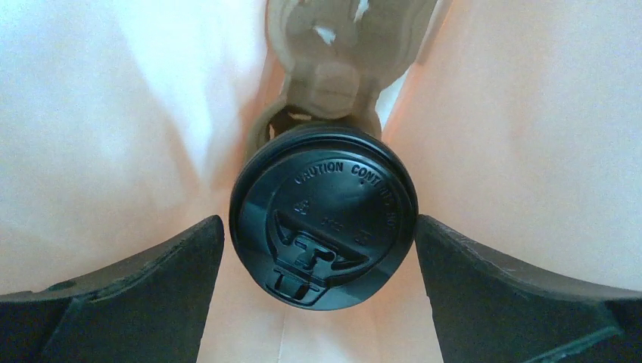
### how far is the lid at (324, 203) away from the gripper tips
15 mm

